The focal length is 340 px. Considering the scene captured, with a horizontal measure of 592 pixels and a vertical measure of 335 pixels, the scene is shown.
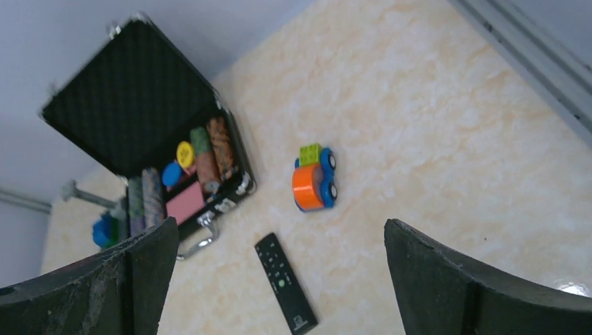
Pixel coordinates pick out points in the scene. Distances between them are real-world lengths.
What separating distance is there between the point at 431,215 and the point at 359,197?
0.327 ft

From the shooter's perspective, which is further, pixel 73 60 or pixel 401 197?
pixel 73 60

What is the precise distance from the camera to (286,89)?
2.135 ft

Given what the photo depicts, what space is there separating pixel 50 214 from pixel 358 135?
0.990m

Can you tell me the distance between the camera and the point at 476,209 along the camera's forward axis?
0.398 m

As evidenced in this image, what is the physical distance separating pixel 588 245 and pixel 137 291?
40.9 cm

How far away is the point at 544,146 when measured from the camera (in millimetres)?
389

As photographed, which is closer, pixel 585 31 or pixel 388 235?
pixel 388 235

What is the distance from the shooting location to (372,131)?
515 millimetres

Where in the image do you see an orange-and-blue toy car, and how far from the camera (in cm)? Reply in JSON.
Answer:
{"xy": [314, 181], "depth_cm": 47.2}

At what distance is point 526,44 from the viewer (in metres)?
0.448

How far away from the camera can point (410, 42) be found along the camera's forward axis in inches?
21.49

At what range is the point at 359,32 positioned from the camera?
0.613m

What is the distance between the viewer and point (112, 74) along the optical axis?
0.639 meters

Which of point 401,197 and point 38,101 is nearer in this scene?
point 401,197

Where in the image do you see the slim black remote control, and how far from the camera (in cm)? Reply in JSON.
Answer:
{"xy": [286, 284], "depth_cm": 47.7}

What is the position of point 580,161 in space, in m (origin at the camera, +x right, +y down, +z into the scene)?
(0.302, -0.006, 0.366)

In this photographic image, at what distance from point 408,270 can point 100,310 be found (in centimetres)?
9.6

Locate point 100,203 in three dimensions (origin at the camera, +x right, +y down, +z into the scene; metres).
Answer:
(-0.410, 0.076, 0.702)
